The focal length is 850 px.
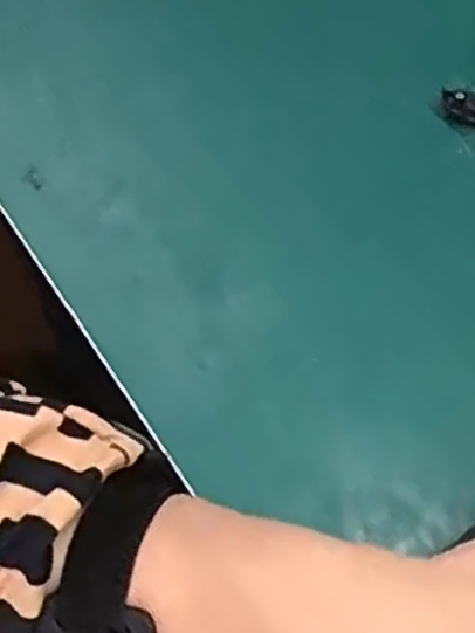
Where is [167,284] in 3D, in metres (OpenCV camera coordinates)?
(-0.032, -0.015, 0.399)

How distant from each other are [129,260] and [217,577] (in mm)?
189

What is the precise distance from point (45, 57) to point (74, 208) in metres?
0.100

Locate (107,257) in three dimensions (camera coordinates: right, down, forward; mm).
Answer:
(-63, -29, 415)

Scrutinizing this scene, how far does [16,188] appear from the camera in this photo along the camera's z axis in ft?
1.401

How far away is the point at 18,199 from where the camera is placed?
0.428 metres

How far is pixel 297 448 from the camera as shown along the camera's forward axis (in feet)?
1.167

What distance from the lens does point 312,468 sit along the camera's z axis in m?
0.352

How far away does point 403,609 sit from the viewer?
249mm

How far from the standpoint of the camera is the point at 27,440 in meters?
0.274

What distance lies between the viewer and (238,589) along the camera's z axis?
0.848 feet

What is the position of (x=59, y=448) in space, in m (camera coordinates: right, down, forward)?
(-0.056, 0.041, 0.278)

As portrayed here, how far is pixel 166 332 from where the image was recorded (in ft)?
1.265

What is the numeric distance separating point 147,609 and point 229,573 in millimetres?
26

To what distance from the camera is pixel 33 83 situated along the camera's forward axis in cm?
45.6
